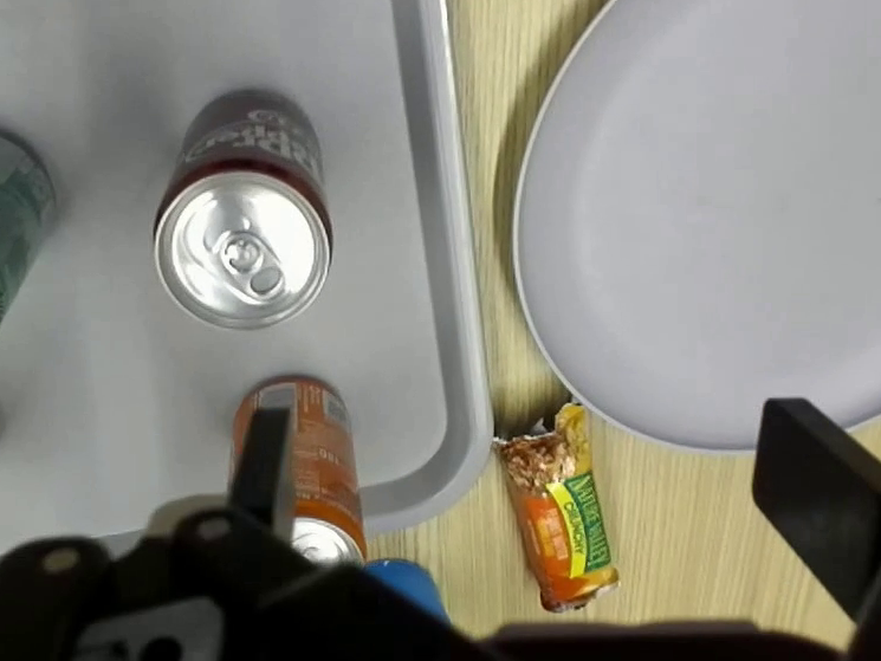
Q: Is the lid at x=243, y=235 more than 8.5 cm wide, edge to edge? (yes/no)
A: no
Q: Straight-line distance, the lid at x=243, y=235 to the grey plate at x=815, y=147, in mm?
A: approx. 270 mm
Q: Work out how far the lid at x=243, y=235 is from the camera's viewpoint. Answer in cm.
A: approx. 26.5 cm
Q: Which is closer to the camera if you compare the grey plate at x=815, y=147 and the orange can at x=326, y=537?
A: the orange can
